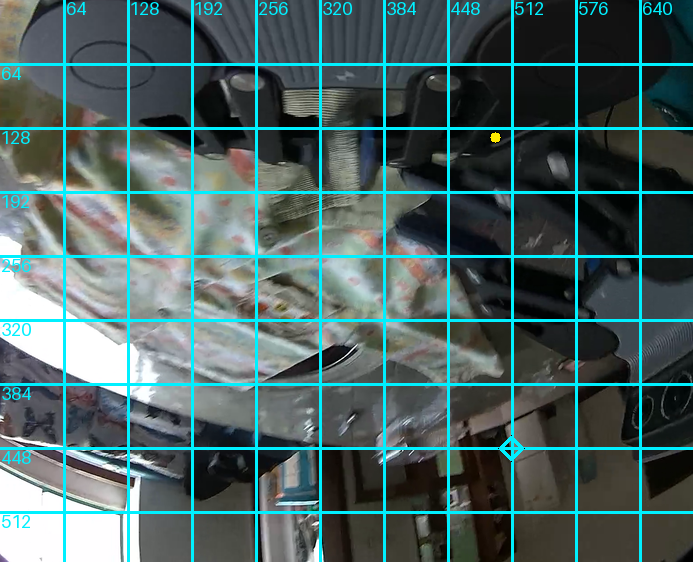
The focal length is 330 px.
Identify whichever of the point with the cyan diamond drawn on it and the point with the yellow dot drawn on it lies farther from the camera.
the point with the cyan diamond drawn on it
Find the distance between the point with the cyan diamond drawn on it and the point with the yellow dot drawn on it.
522.2 cm
